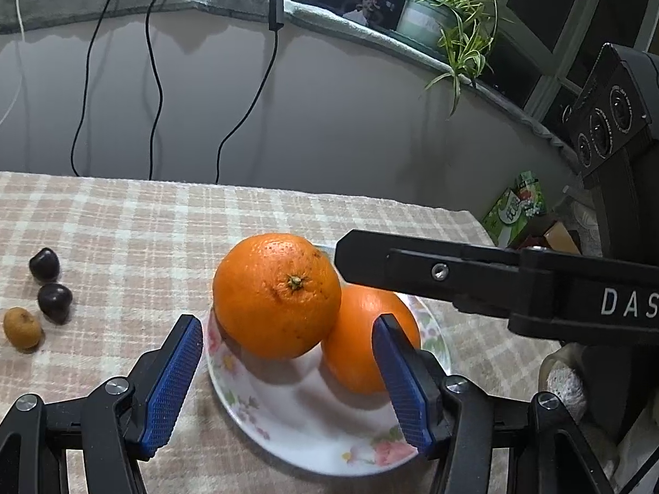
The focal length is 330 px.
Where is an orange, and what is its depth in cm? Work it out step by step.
Position in the image: (275, 284)
Opposite edges: (226, 255), (326, 334)
Apparent span = sqrt((326 - 226)^2 + (334 - 255)^2) = 127 px
Actual span ≈ 7.1 cm
Distance from the camera = focal length * actual span / apparent span = 330 * 7.1 / 127 = 18.4 cm
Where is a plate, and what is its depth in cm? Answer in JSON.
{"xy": [293, 408], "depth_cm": 18.9}
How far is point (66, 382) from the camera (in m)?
0.155
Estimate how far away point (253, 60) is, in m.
0.424
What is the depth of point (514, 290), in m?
0.062
